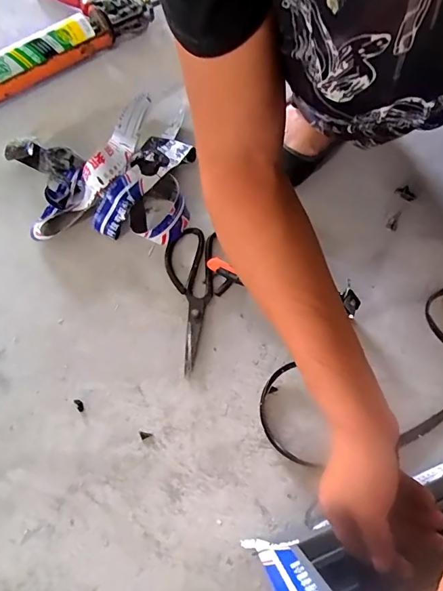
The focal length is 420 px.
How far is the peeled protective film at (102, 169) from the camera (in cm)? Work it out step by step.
Opposite edges: (5, 158), (194, 158)
Real span ~ 23.0 cm
Span in pixels = 194 - 5 = 189 px
Distance from the camera = focal length * real span / span in pixels = 420 * 23.0 / 189 = 51.1 cm
